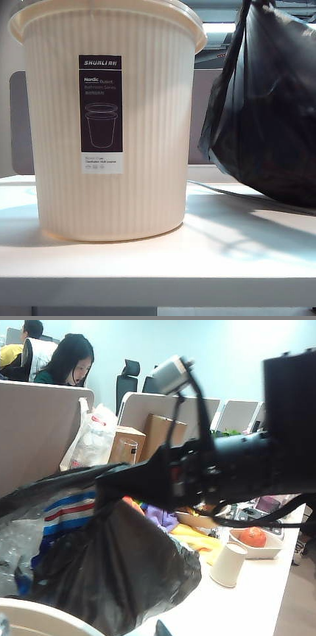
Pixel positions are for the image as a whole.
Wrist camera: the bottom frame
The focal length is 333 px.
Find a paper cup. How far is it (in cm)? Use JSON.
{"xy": [228, 565], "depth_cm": 84.6}
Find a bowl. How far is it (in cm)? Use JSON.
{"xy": [263, 552], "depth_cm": 103.0}
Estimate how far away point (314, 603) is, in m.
2.345
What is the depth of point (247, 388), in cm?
432.5
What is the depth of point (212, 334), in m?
4.349
